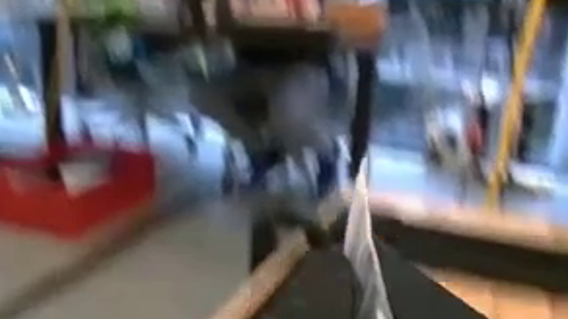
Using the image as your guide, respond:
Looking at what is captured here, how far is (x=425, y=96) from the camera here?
323.4cm

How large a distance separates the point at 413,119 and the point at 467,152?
0.375 metres

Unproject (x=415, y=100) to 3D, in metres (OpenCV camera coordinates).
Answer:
(0.676, -0.305, 3.252)

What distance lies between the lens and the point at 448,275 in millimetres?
538

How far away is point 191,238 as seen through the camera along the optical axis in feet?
7.490

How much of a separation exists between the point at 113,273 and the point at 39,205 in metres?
0.402

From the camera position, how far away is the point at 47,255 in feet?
6.823

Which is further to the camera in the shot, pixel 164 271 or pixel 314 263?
pixel 164 271

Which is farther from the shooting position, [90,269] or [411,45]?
[411,45]

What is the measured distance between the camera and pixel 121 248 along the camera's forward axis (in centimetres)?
218.7

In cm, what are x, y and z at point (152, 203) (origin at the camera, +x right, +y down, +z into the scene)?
(-54.1, 18.0, 258.8)

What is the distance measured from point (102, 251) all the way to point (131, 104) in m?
1.221

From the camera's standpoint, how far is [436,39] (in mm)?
3208

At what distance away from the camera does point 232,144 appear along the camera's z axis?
272.7 centimetres

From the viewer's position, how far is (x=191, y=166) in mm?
3046

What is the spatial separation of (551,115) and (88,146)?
2.169 metres

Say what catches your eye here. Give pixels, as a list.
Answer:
- thin clear plastic film (356,220)

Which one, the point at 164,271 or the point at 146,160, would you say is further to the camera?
the point at 146,160
